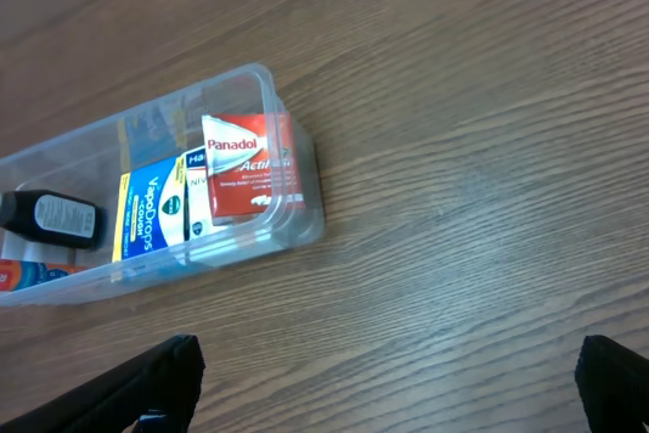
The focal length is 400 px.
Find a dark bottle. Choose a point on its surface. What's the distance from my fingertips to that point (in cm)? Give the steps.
Where the fingertips would meet: at (383, 357), depth ≈ 9.5 cm
Dark bottle: at (51, 218), depth ≈ 37.9 cm
Forward = object depth − fingertip depth = 37.9 − 9.5 = 28.4 cm
Right of the fingertips ≈ -32.3 cm
Down from the fingertips ≈ -2.9 cm
Straight-line distance = √(forward² + right² + down²) = √(28.4² + (-32.3)² + (-2.9)²) = 43.1 cm
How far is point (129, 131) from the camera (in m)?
0.348
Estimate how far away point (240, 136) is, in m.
0.322
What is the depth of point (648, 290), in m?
0.277
